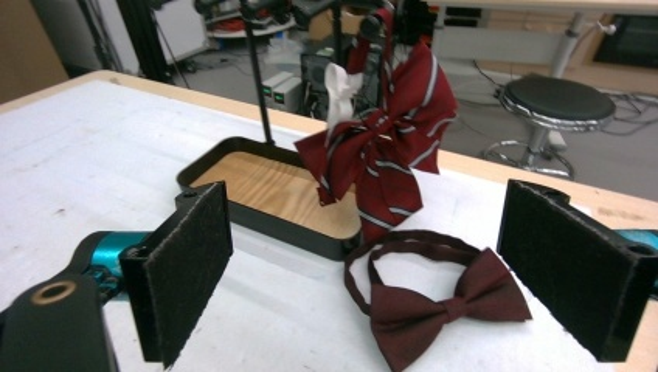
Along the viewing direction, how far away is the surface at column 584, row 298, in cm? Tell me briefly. Maybe 7.1 cm.
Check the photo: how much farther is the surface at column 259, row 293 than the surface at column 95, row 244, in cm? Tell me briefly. It's 19.7 cm deeper.
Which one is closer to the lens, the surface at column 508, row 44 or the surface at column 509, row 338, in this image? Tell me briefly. The surface at column 509, row 338 is nearer the lens.
